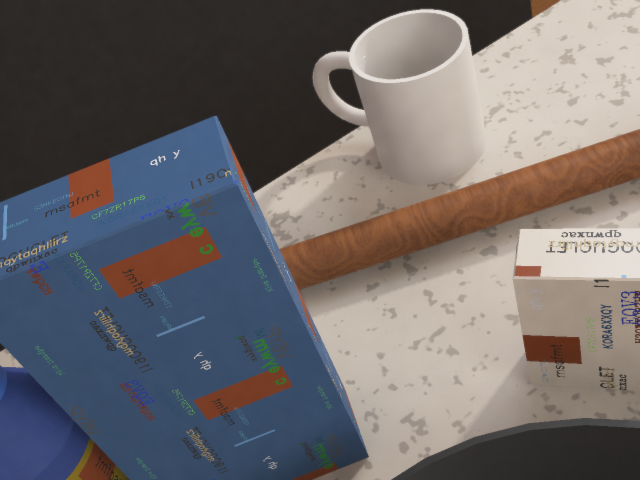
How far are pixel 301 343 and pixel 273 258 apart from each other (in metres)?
0.045

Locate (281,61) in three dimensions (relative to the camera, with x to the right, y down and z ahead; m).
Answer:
(-0.038, -0.176, 0.807)

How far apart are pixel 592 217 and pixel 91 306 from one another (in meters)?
0.274

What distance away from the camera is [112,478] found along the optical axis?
0.340 metres

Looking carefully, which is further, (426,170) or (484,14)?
(484,14)

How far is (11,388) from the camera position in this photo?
0.308m

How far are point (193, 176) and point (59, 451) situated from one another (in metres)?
0.127

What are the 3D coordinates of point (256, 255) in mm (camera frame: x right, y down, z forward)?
(-21, 5, 272)

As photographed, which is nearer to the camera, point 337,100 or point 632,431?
point 632,431

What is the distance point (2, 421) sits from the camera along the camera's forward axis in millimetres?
302

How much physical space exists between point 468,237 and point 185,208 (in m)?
0.229

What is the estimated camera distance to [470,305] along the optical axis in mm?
415

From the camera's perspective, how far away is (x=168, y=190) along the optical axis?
0.257 m

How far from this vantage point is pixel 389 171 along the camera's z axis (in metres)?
0.492

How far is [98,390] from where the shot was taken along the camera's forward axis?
0.296 metres

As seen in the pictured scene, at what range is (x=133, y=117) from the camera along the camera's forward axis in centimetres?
75.7

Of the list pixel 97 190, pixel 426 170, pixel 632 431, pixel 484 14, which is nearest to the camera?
pixel 97 190

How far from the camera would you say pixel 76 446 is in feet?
1.046

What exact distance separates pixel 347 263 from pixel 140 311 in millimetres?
177

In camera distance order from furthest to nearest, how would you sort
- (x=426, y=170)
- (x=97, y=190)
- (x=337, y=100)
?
1. (x=337, y=100)
2. (x=426, y=170)
3. (x=97, y=190)

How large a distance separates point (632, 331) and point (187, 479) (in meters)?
0.194

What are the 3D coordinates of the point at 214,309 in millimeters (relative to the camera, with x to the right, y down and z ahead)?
(-37, 24, 284)

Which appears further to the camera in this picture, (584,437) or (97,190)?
(584,437)
